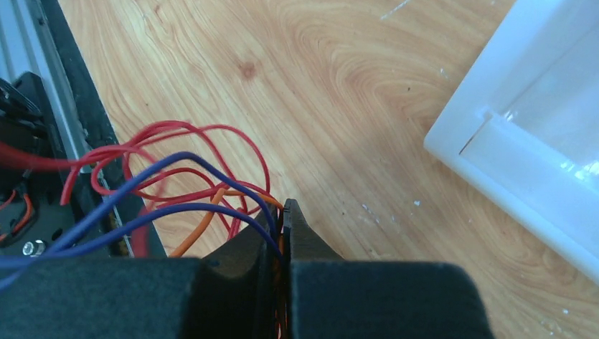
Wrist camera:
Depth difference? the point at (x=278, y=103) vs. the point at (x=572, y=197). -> 10.1 centimeters.
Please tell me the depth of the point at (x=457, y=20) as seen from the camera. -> 17.7 centimeters.
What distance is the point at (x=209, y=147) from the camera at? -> 21.0 centimeters.
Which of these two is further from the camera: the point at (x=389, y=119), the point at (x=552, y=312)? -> The point at (x=389, y=119).
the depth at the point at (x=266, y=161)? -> 19.2 centimeters.
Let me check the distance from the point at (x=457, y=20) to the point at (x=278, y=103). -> 11.6 centimeters.
